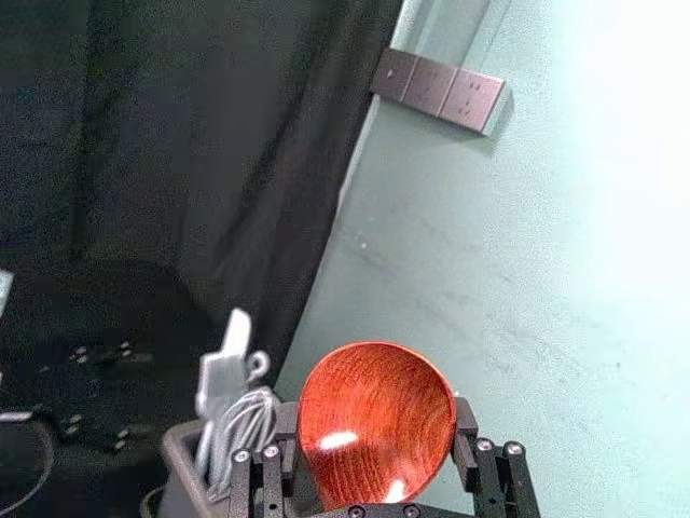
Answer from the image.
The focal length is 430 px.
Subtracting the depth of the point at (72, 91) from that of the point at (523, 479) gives -0.511 m.
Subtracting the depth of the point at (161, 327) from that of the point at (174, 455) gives -0.394 m.
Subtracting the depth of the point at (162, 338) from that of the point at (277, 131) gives 0.146 m.
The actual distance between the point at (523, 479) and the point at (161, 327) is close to 0.700 m.
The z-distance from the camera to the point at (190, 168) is 0.799 m.
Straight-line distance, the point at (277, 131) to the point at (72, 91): 0.347 m.
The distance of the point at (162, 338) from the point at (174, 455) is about 0.412 m.
